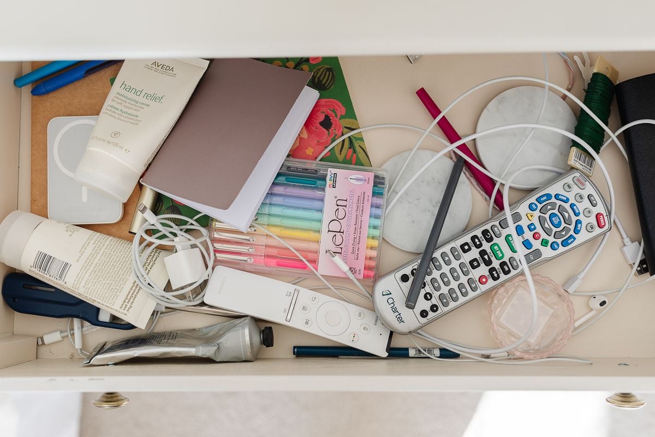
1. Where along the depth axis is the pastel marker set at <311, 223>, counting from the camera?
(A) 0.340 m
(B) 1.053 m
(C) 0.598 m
(C) 0.598 m
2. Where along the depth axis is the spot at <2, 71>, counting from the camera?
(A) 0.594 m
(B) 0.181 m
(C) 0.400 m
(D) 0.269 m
(A) 0.594 m
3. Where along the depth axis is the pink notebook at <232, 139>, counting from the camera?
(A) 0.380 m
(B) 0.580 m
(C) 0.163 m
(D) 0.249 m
(B) 0.580 m
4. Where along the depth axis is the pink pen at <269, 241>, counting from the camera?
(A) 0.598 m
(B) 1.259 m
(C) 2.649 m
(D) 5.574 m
(A) 0.598 m
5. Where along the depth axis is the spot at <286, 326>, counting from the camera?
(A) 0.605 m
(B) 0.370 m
(A) 0.605 m
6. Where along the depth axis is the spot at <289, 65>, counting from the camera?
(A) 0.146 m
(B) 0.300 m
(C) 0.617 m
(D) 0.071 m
(C) 0.617 m
